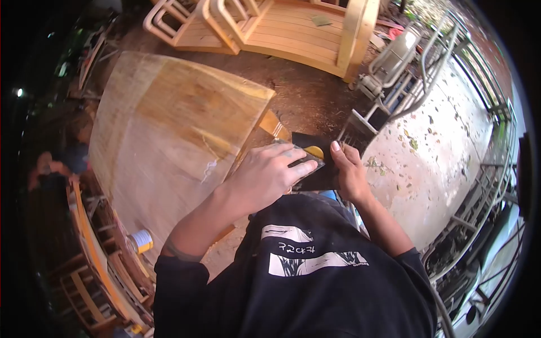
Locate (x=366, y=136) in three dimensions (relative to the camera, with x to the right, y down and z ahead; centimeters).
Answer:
(64.9, -25.2, 96.2)

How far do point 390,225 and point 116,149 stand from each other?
1.223 m

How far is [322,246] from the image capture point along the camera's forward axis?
28.3cm

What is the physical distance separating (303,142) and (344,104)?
1033mm

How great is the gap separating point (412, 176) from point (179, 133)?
1215 mm

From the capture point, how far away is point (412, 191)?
755mm

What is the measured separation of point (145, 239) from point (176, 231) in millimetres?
572

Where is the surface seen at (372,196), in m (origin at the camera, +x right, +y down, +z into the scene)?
(0.183, 0.036, 0.254)

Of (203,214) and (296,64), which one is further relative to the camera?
(296,64)

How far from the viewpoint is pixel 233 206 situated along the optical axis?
223mm

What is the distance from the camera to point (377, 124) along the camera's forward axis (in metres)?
1.153

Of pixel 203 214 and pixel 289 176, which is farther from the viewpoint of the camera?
pixel 203 214

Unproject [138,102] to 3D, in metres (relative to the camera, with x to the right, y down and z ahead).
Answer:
(-0.645, -0.373, 0.653)

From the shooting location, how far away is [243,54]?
1.236 m

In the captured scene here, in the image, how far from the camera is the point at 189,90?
56.8 centimetres

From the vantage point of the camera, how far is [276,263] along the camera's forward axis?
237 millimetres

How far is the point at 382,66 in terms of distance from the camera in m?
0.593

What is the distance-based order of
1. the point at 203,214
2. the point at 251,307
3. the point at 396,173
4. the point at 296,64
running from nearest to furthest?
the point at 251,307 < the point at 203,214 < the point at 396,173 < the point at 296,64

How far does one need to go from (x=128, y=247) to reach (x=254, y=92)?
0.829m

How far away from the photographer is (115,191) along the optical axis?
0.740 m

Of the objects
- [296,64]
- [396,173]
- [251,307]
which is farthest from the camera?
[296,64]

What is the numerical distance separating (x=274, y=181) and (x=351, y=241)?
21.6 cm
